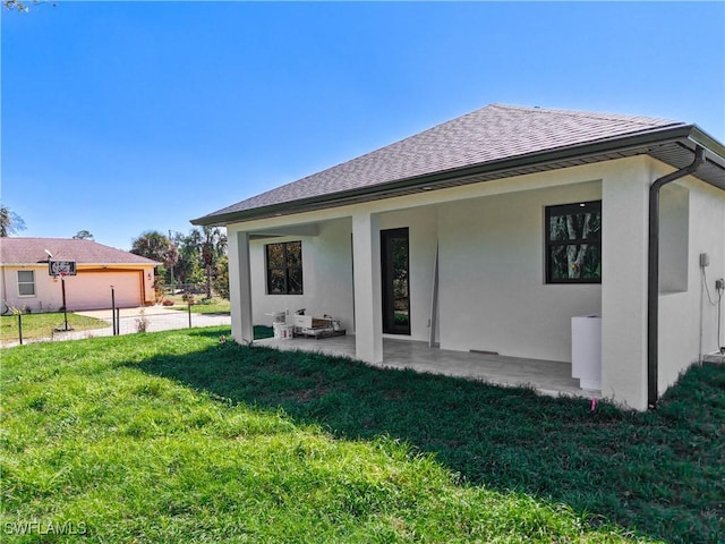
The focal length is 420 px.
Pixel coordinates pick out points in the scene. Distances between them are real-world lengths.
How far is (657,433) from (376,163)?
20.2 ft

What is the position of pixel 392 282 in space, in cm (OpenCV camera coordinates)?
(71, 25, 984)

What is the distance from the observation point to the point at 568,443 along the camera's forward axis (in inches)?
153

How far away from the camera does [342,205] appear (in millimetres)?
7496

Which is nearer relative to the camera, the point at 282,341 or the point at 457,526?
the point at 457,526

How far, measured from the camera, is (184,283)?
134ft

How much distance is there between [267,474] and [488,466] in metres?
1.87

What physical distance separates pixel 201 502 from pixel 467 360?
499cm

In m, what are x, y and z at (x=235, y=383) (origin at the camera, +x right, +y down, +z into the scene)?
(-2.00, 1.75, 6.52)

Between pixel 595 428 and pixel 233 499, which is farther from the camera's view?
pixel 595 428

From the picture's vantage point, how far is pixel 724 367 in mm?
6598

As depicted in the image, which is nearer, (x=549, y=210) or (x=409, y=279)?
(x=549, y=210)

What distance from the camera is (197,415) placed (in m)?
5.03

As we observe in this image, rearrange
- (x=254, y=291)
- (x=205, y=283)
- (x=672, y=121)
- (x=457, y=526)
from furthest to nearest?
1. (x=205, y=283)
2. (x=254, y=291)
3. (x=672, y=121)
4. (x=457, y=526)

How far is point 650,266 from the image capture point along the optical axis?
4523 millimetres

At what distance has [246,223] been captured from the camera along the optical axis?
9.56m

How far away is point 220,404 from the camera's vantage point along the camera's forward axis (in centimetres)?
554

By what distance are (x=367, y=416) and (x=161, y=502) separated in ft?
7.58

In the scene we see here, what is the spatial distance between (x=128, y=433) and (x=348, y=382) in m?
2.87

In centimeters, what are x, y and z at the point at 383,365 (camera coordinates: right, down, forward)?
(35, 157, 698)

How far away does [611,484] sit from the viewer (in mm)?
3217

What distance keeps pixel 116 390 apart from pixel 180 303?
24.9 m

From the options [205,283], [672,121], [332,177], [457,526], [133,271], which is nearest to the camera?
[457,526]
